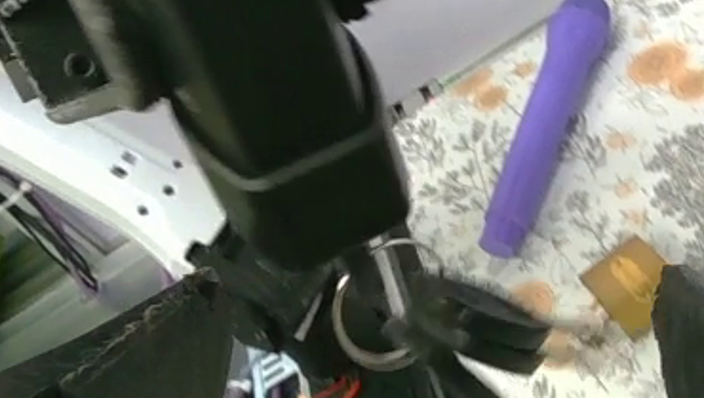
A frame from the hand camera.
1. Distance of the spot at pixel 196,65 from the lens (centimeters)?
The z-distance from the camera to the spot at pixel 196,65 is 9.5 cm.
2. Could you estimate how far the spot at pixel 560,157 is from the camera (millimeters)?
From where the picture was taken, the spot at pixel 560,157 is about 592 mm away.
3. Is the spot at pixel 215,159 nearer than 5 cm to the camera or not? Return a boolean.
False
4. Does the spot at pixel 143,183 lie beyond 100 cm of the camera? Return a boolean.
False
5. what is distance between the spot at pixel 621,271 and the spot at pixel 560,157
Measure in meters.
The 3D distance between the spot at pixel 621,271 and the spot at pixel 560,157 comes to 0.134 m.
